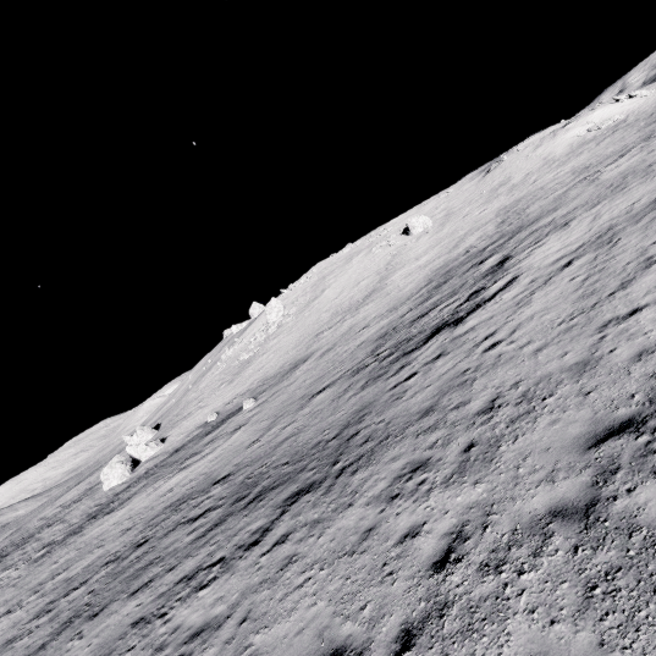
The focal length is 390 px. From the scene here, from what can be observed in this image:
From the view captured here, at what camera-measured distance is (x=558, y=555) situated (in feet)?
16.7

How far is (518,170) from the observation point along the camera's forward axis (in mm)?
48218

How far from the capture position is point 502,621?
188 inches

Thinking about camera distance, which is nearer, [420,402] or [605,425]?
[605,425]

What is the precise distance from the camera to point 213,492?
17021mm

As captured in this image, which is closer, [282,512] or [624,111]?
[282,512]

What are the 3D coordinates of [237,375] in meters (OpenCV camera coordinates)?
(-10.90, 5.82, 47.92)

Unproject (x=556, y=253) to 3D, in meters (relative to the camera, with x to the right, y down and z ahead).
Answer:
(10.26, -3.33, 17.19)

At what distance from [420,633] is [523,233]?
2501 centimetres

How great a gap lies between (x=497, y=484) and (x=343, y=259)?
2235 inches

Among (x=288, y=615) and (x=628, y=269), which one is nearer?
(x=288, y=615)

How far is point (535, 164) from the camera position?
45.6 m

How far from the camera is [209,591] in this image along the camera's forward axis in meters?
9.80

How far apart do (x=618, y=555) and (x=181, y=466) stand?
89.0ft

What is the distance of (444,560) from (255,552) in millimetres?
5766

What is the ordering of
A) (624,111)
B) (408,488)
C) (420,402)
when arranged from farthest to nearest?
(624,111), (420,402), (408,488)

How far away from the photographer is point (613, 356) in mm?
8142

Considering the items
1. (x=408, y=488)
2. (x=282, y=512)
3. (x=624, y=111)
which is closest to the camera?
(x=408, y=488)

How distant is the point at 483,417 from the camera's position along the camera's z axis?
360 inches

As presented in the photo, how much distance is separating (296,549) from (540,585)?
5.72 meters

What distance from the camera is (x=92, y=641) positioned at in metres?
11.4

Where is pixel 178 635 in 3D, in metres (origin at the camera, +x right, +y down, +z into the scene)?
(-3.33, 6.92, 8.92)

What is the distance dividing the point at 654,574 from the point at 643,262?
10179 mm
